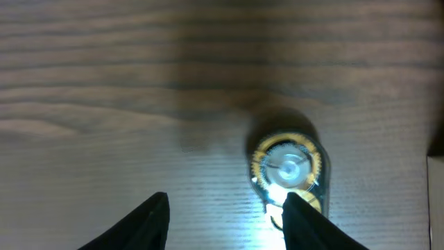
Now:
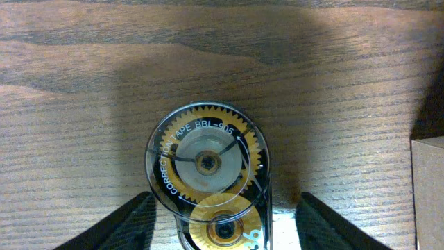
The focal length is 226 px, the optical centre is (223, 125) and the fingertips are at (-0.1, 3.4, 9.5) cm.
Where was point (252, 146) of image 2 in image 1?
[316, 161]
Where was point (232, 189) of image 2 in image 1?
[302, 187]
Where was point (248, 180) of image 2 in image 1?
[313, 182]
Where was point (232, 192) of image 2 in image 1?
[302, 189]
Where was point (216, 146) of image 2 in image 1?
[294, 159]
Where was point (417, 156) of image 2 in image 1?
[431, 169]
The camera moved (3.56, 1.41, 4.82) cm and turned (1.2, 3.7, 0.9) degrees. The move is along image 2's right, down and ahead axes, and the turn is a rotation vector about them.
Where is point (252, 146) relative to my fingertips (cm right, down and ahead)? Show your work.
Match in image 1: (316, 161)
Lens distortion: small
With the camera's turn undone = (316, 161) rotated by (-1.2, -3.7, -0.9) degrees = (300, 164)
Disparity in x = 300 - 252 = 48 px
Pixels from centre = 300 - 223 = 77 px
Depth = (focal length * move right - pixels from centre * move ahead) / disparity = (226 * 3.56 - 77 * 4.82) / 48 = (804.56 - 371.14) / 48 = 433.42 / 48 = 9.0 cm
Right of the camera = (x - centre x) * depth / focal length = (252 - 223) * 9.0 / 226 = 1.2 cm
Down from the camera = (y - centre y) * depth / focal length = (146 - 125) * 9.0 / 226 = 0.8 cm
Offset = (right, down, depth) - fingertips = (1.2, 0.8, 9.0) - (-0.1, 3.4, 9.5) = (1.3, -2.6, -0.5) cm
Would the fingertips close on that exact spot? no
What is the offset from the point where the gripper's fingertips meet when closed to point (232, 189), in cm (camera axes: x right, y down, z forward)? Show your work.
Match in image 1: (302, 187)
Lens distortion: small
With the camera's turn undone = (302, 187) rotated by (-1.2, -3.7, -0.9) degrees = (287, 190)
Disparity in x = 287 - 232 = 55 px
Pixels from centre = 287 - 223 = 64 px
Depth = (focal length * move right - pixels from centre * move ahead) / disparity = (226 * 3.56 - 64 * 4.82) / 55 = (804.56 - 308.48) / 55 = 496.08 / 55 = 9.0 cm
Right of the camera = (x - centre x) * depth / focal length = (232 - 223) * 9.0 / 226 = 0.4 cm
Down from the camera = (y - centre y) * depth / focal length = (189 - 125) * 9.0 / 226 = 2.5 cm
Offset = (right, down, depth) - fingertips = (0.4, 2.5, 9.0) - (-0.1, 3.4, 9.5) = (0.5, -0.9, -0.5) cm
Would the fingertips close on that exact spot? yes
